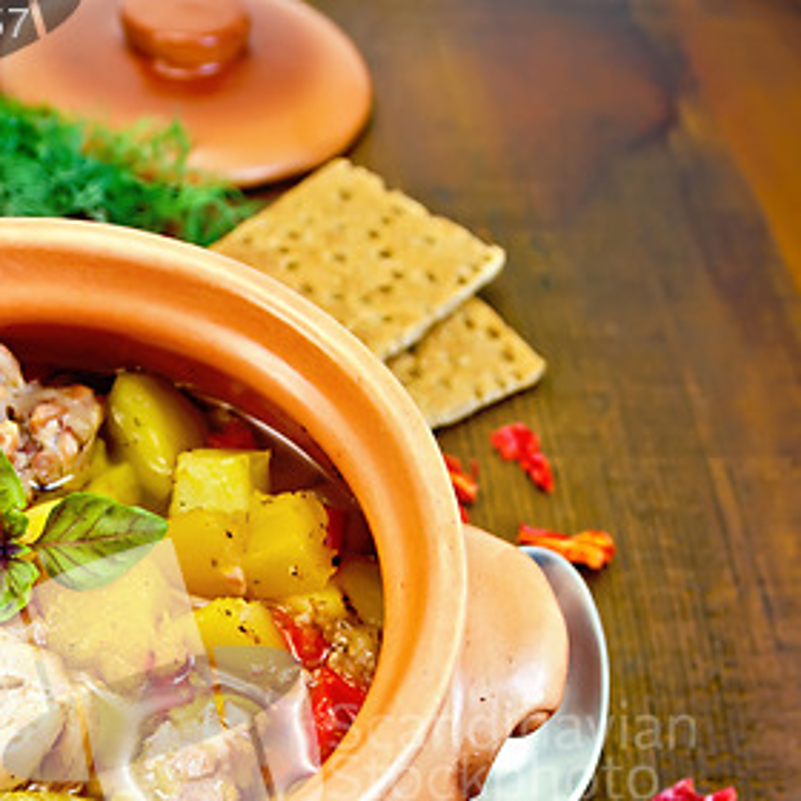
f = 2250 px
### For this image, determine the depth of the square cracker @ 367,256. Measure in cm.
61 cm

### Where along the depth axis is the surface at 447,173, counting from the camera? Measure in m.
0.66 m

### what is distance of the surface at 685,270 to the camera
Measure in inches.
25 in

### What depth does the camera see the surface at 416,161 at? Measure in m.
0.66 m

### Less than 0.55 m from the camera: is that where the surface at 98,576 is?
Yep

